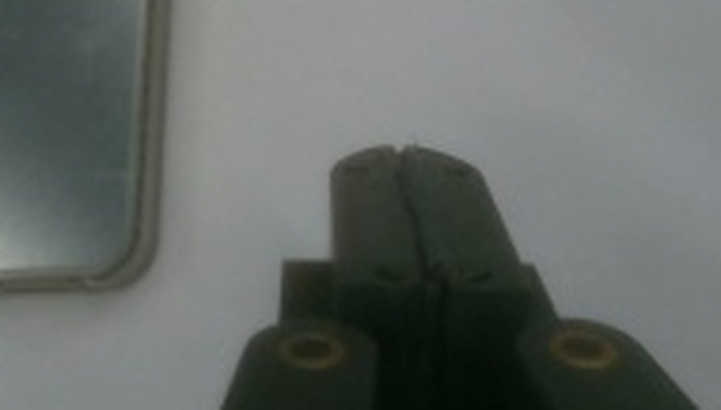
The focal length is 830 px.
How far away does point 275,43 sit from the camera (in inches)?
6.59

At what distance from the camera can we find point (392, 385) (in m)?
0.08

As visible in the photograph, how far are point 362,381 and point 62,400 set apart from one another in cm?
10.7

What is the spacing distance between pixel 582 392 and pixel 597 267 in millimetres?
88

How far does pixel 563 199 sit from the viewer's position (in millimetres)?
154

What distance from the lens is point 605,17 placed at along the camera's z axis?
162mm

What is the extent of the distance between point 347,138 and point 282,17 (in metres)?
0.03

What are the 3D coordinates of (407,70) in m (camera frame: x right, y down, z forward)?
(0.009, -0.027, 0.163)

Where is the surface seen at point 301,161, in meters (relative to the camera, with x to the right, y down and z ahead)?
(-0.012, -0.009, 0.161)

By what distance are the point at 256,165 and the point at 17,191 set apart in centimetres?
5.0

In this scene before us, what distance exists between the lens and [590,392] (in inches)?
2.64

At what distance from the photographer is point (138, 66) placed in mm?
169

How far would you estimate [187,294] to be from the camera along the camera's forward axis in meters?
0.16

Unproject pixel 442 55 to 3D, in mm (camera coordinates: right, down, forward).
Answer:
(16, -30, 163)

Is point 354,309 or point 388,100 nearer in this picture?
point 354,309

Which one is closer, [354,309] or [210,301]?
[354,309]

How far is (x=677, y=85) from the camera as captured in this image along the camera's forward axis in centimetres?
15.7

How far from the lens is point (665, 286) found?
149mm

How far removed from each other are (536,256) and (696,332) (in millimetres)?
30

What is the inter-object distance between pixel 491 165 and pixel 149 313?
0.232ft
